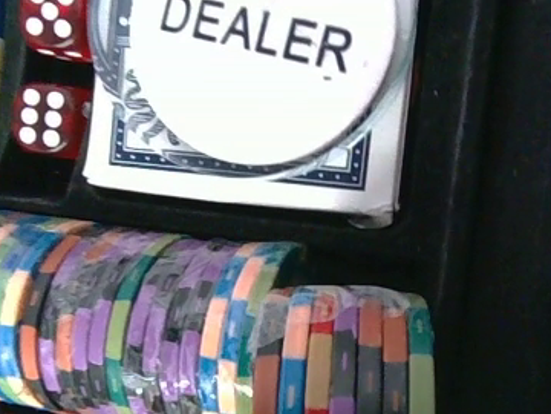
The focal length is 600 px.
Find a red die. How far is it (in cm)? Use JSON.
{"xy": [51, 115], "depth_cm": 13.2}
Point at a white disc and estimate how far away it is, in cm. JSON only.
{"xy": [265, 5], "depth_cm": 10.1}
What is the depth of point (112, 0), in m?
0.115
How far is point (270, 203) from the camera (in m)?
0.117
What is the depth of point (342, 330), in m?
0.086
